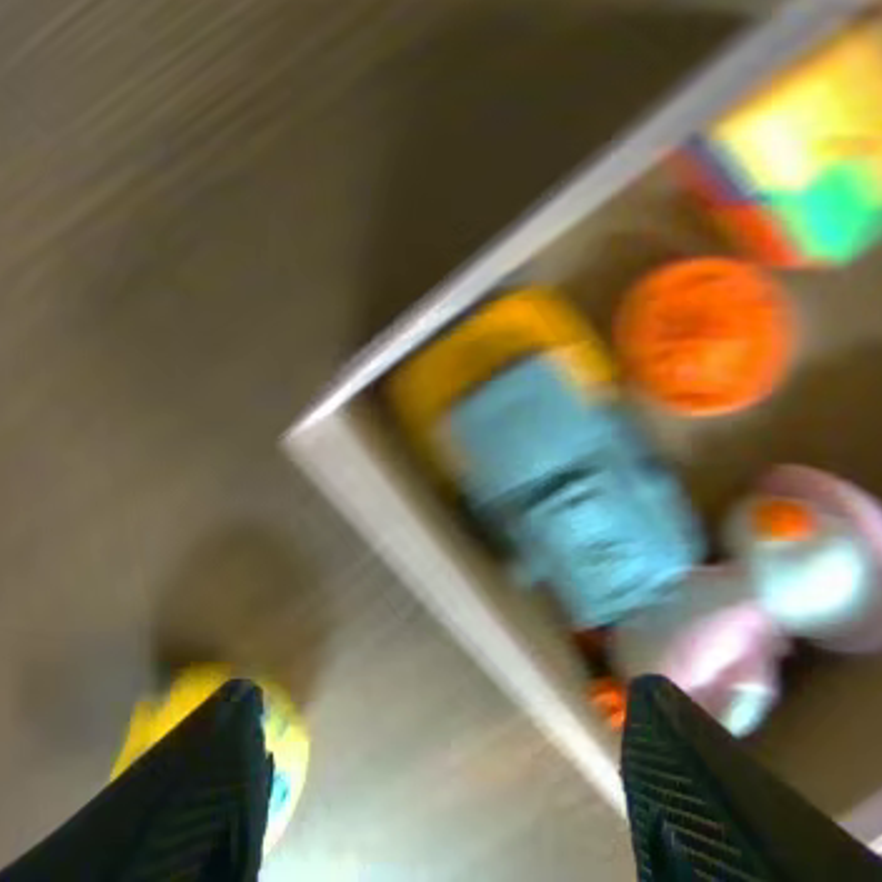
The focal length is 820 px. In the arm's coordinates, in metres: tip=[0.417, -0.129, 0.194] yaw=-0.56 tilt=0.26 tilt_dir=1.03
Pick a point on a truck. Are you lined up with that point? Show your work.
Truck: pixel (565, 482)
Spot straight below the gripper: (457, 451)
Offset right in the image ≈ 0.030 m
Offset up in the image ≈ -0.007 m
Image right, in the arm's axes = (cos(yaw), sin(yaw)) = (cos(-0.56), sin(-0.56)) = (0.847, -0.531)
Image up, in the arm's axes = (-sin(yaw), cos(yaw)) = (0.531, 0.847)
Move = offset right × image right + offset up × image up = 0.030 × (0.847, -0.531) + (-0.007) × (0.531, 0.847) = (0.022, -0.022) m
Goal = tip + move = (0.417, -0.129) + (0.022, -0.022) = (0.439, -0.151) m
Length of the move = √(0.022² + (-0.022)²) = 0.031 m
Lined up (within 0.02 m)? 0.031 ≥ 0.02, so no
